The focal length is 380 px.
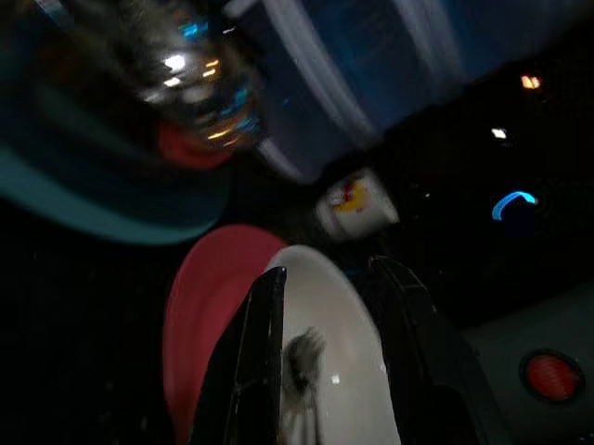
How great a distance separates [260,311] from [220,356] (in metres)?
0.014

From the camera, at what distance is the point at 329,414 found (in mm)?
251

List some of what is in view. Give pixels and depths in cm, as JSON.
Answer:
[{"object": "white dish", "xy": [326, 370], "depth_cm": 27.1}]

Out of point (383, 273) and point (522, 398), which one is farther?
point (522, 398)

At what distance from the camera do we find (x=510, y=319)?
1.281 feet

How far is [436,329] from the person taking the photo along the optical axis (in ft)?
0.255

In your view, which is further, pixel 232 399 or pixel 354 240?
pixel 354 240

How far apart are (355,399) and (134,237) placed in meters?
0.185

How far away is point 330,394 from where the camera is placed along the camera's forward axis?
0.262 metres

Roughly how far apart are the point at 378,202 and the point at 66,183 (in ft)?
1.134

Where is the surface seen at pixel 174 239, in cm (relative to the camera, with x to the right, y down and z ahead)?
(-7.7, 1.5, 23.2)

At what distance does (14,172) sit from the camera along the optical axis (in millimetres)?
164

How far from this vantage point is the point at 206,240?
23.2 centimetres

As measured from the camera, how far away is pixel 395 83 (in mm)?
394

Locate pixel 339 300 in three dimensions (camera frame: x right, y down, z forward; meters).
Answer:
(0.030, 0.062, 0.273)

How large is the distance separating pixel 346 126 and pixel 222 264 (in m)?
0.220

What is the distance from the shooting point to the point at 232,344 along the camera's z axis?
0.254 ft

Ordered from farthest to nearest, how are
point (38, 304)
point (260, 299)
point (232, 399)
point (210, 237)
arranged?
point (210, 237)
point (38, 304)
point (260, 299)
point (232, 399)
